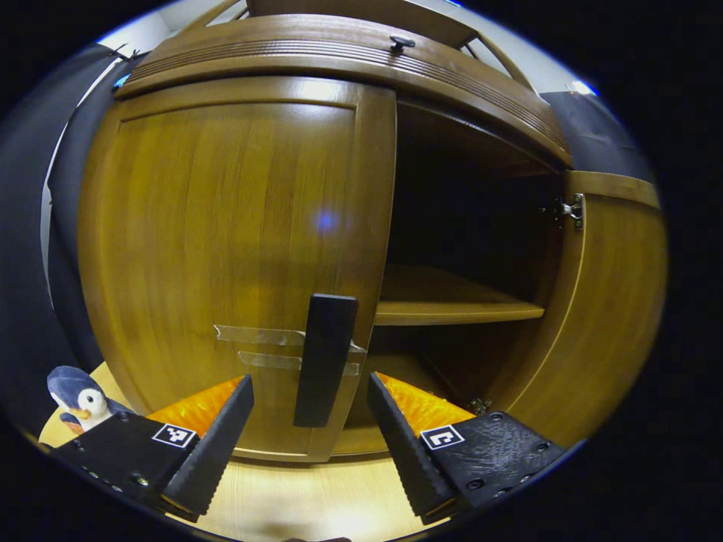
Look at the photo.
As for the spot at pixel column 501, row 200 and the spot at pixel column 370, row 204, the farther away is the spot at pixel column 501, row 200.
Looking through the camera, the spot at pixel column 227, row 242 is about 143 millimeters away.
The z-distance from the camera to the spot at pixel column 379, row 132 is 149 millimeters.
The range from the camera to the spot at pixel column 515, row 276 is 313 millimeters.
